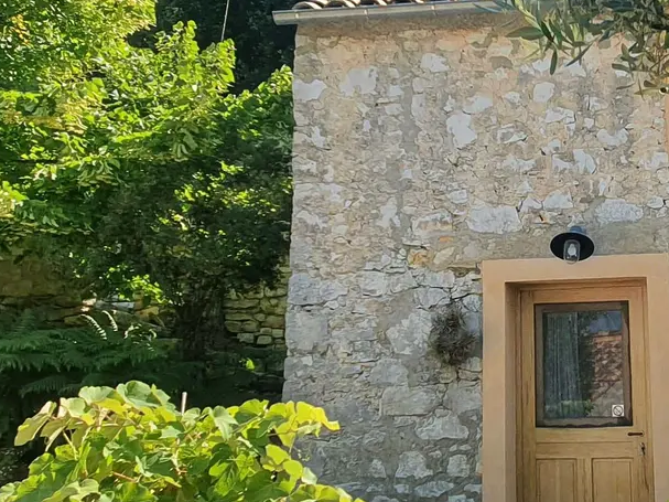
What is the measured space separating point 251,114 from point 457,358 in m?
3.86

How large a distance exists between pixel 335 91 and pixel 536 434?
8.13 ft

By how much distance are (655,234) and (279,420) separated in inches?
134

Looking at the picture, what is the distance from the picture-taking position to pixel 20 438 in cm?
339

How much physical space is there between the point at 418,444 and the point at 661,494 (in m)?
1.45

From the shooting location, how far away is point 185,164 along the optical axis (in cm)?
885

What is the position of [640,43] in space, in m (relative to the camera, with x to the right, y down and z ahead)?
(0.73, -0.50, 2.36)

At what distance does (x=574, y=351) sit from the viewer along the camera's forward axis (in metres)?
6.27

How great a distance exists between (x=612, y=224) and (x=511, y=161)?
28.8 inches

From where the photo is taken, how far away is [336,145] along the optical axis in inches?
261

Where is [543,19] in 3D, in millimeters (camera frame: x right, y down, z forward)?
(513, -572, 2479)

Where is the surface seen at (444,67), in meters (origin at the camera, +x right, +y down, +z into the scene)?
(0.70, -1.15, 6.45)

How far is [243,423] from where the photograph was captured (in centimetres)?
325

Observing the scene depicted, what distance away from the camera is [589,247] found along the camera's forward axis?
5954mm

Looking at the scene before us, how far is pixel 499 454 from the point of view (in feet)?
19.6

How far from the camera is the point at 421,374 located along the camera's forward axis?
20.6ft

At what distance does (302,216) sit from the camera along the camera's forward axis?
21.9 feet
